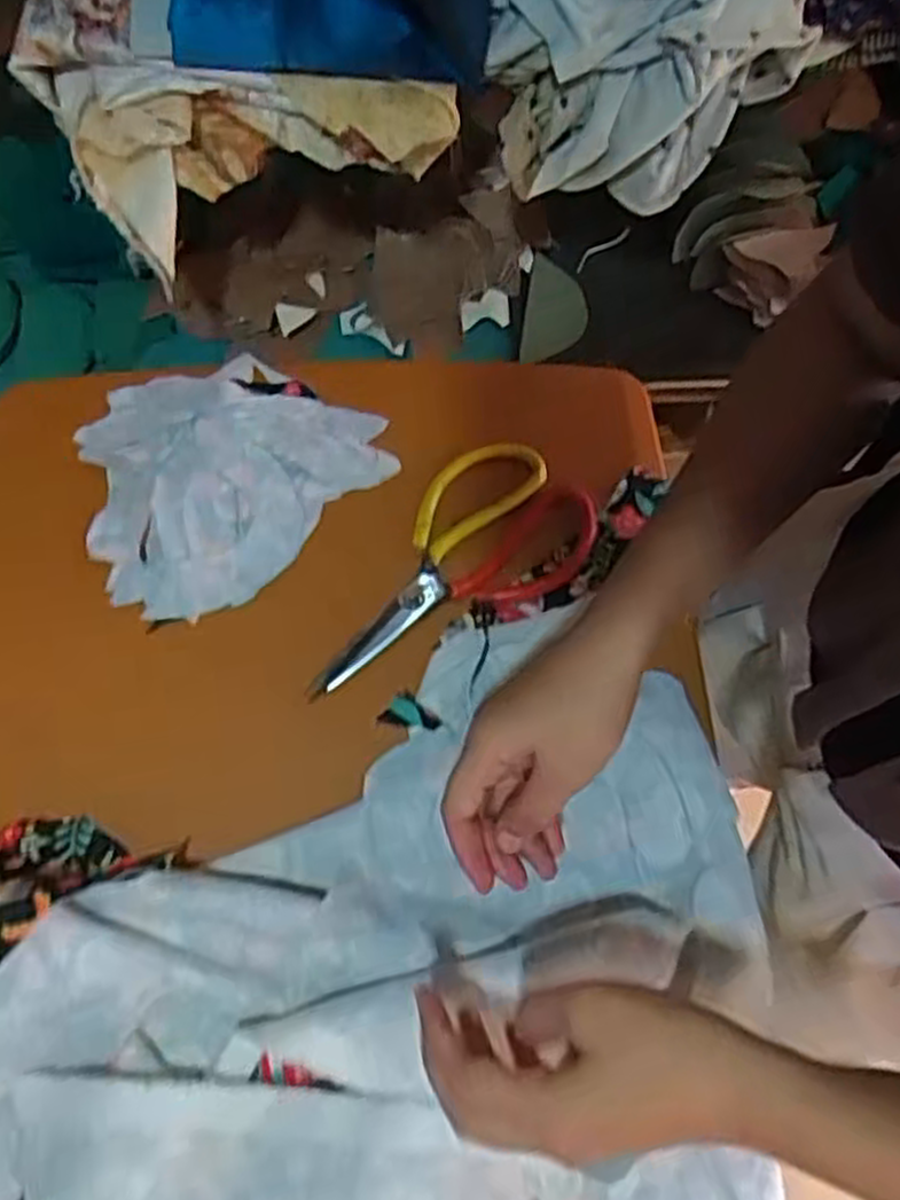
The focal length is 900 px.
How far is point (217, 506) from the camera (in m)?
0.60
